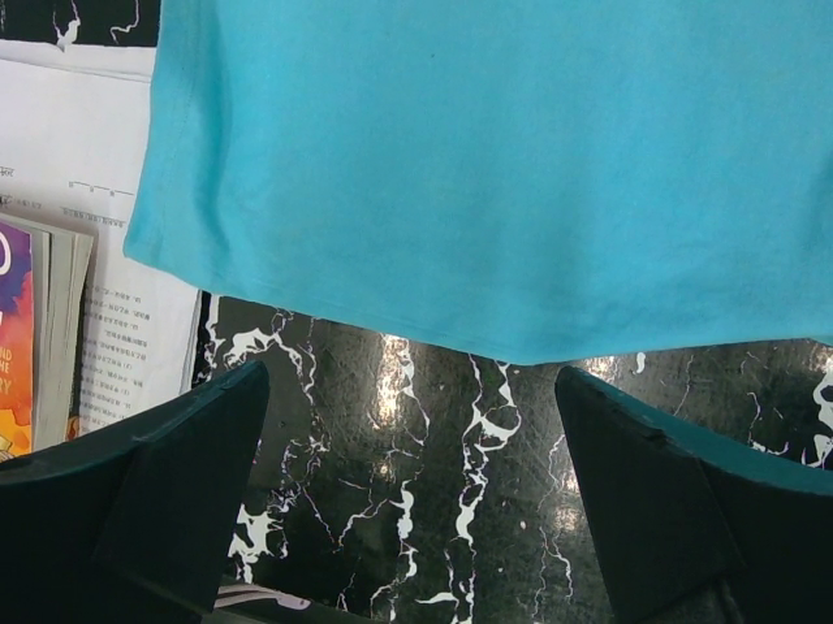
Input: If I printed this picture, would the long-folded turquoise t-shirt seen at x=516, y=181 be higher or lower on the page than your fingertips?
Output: higher
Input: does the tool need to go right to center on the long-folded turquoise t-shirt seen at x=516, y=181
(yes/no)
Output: yes
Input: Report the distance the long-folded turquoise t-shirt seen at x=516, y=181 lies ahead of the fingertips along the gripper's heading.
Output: 12.6 centimeters
